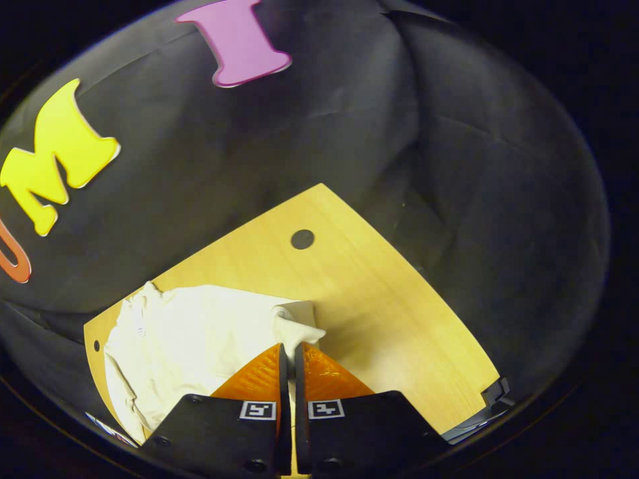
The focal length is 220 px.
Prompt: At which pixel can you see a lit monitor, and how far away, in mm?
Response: I can't answer that: there isn't a lit monitor in the photo.

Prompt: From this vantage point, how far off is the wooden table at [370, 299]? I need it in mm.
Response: Around 375 millimeters.

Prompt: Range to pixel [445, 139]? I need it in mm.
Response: Around 461 millimeters.

